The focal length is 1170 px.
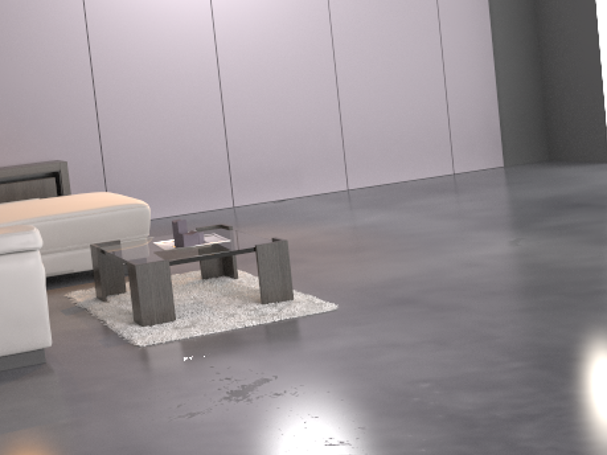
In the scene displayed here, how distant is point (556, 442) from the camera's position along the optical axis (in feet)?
10.1

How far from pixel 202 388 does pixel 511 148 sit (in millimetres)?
6728

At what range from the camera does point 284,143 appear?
9.40 m

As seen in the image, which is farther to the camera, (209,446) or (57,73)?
(57,73)

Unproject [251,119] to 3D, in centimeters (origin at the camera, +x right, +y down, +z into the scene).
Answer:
(-41, -86, 927)

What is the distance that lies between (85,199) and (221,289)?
152cm

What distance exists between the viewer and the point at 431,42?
387 inches

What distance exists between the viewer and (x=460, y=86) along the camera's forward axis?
32.7 feet

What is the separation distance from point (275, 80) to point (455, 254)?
3.66m

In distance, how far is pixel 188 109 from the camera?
9065mm

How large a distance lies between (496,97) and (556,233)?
3.91 m

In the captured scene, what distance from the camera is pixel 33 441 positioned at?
358 centimetres

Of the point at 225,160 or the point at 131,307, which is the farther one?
the point at 225,160

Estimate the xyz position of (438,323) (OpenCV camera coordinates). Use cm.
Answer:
(52, 37, 456)

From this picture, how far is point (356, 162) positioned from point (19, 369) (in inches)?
215

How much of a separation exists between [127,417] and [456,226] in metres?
3.64

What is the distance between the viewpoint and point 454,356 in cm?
405

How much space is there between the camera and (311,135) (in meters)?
9.48

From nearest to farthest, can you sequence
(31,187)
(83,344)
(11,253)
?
(11,253), (83,344), (31,187)

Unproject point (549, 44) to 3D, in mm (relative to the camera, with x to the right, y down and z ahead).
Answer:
(2129, -1588, 10102)

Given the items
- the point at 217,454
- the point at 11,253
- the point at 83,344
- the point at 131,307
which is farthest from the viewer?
the point at 131,307

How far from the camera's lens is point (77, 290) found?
6186 mm

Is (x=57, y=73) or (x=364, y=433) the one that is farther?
(x=57, y=73)
